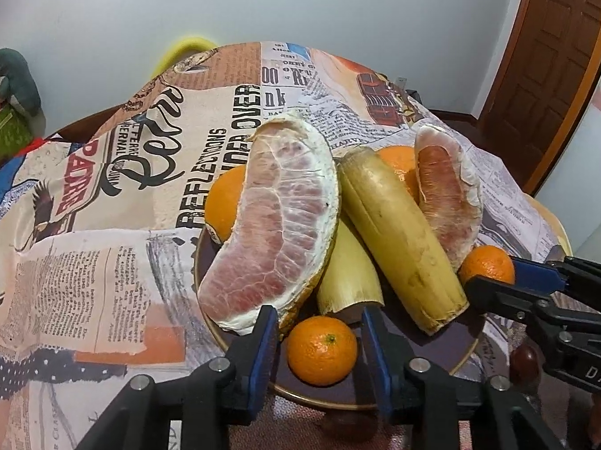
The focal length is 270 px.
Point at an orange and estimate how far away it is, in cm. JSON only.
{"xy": [321, 345], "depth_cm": 11.4}
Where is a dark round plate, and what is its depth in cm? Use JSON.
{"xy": [450, 347], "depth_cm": 14.0}
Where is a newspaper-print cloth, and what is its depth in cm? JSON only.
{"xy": [88, 299], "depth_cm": 12.8}
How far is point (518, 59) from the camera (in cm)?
126.6
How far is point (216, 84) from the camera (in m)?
0.38
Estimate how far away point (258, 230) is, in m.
0.12
